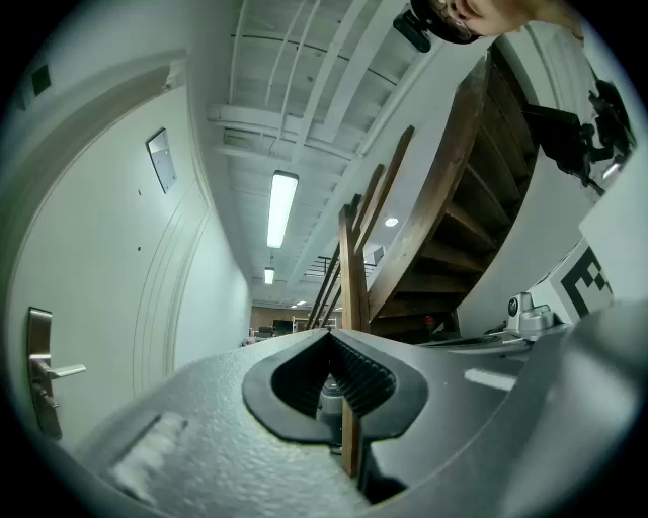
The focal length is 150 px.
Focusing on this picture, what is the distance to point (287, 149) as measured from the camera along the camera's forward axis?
1.08 m

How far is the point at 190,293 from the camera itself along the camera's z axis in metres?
0.91

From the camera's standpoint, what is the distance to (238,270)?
229.7 cm

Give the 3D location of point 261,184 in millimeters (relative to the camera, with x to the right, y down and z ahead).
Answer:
(-657, -728, 1433)

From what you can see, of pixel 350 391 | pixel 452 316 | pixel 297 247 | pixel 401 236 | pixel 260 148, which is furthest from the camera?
pixel 297 247

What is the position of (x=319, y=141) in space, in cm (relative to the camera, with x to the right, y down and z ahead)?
(-3.7, -73.8, 85.5)

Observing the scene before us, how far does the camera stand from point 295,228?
6.976ft

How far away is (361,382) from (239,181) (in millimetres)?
1791

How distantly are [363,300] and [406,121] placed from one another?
1226 mm

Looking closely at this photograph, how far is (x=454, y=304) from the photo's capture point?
1.33m

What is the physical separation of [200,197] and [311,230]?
1.47 meters

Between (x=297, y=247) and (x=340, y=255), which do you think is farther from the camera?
(x=297, y=247)

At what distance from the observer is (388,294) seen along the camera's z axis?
0.88 m

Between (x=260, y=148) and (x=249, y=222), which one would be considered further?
(x=249, y=222)

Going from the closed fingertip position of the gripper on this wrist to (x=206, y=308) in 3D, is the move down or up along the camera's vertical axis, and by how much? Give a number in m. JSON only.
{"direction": "down", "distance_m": 0.456}

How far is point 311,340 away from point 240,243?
8.305 ft

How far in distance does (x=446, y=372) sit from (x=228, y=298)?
2.38 meters

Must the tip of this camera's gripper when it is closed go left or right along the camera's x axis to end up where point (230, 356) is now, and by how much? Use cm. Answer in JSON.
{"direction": "left", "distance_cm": 5.3}

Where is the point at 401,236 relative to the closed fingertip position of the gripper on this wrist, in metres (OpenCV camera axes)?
(0.450, -0.164, 0.746)

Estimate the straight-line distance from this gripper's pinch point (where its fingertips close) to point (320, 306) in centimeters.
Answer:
170.3

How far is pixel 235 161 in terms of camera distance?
1.16 m

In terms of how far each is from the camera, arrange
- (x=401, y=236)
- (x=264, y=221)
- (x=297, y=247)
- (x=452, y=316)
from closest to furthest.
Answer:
(x=401, y=236)
(x=452, y=316)
(x=264, y=221)
(x=297, y=247)

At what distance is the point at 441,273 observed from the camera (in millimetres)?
1072

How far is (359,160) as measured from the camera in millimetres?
1000

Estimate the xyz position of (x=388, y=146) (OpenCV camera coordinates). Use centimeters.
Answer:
(42.8, -73.7, 86.2)

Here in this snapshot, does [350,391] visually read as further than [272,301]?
No

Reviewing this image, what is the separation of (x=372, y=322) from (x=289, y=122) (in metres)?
1.41
